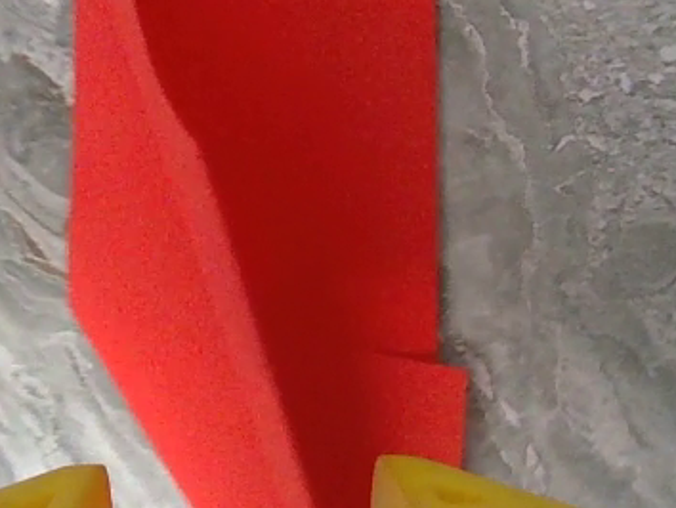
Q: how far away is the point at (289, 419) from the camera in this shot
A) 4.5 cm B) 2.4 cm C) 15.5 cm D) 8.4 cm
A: C
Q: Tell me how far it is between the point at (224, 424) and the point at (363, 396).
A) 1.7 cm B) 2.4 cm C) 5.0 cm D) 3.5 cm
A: D
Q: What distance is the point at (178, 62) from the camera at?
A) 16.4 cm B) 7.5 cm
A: A
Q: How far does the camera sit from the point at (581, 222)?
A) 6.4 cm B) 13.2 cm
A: B
